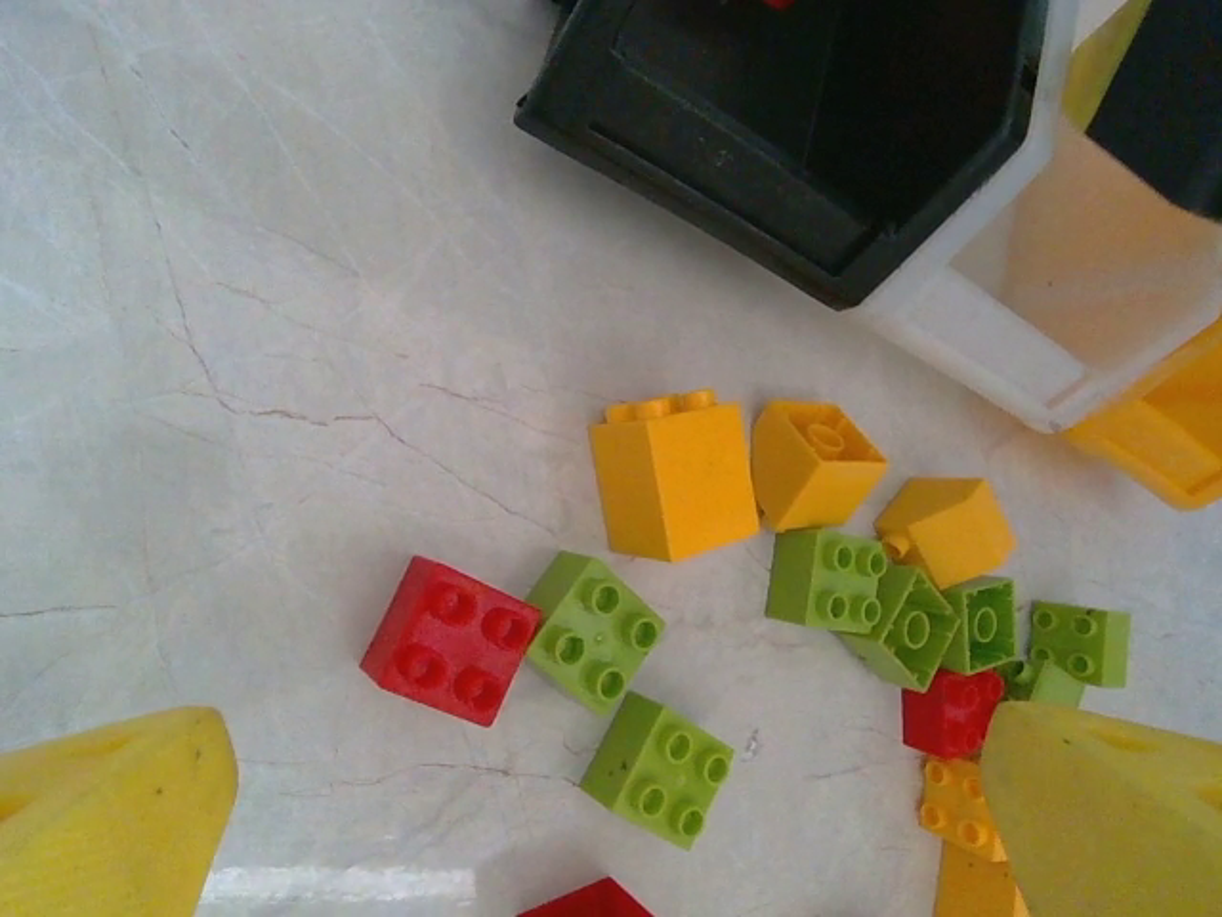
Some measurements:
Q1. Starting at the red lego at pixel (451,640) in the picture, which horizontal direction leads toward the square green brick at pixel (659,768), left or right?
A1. Right.

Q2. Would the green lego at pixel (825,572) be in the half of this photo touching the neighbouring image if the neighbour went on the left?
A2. No.

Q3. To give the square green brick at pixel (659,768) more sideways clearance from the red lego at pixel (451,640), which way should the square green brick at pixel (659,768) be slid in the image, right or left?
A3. Right.

